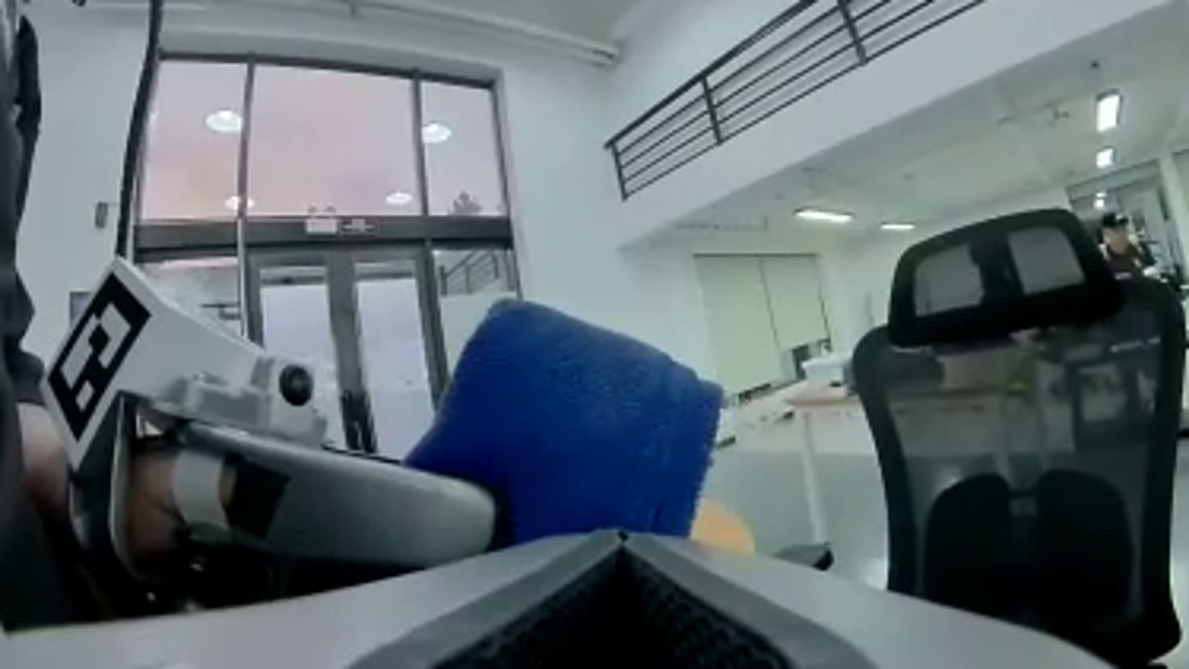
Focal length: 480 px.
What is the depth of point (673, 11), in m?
4.749
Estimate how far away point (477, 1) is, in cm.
450.3
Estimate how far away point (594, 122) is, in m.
5.450
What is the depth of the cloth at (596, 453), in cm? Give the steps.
Real span ≈ 8.0 cm
Edges: (445, 399), (701, 491)
Span in pixels = √((701 − 445)² + (491 − 399)²) = 272 px
Distance from the camera = focal length × real span ÷ span in pixels = 480 × 8.0 ÷ 272 = 14.1 cm
